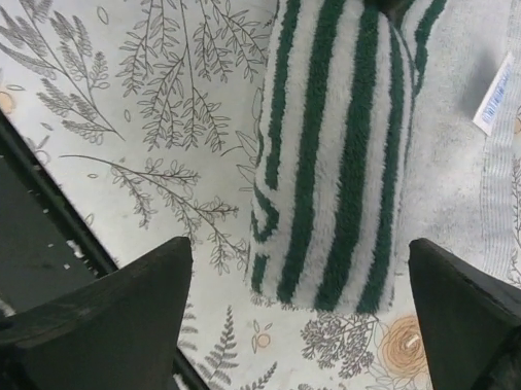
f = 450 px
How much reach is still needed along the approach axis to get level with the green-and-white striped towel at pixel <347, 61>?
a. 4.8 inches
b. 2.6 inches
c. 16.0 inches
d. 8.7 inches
b

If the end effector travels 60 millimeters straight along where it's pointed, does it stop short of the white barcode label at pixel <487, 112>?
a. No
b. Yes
b

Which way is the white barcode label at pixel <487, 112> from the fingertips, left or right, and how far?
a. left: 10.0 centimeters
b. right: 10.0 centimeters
b

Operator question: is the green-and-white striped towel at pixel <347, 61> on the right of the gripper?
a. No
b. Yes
b

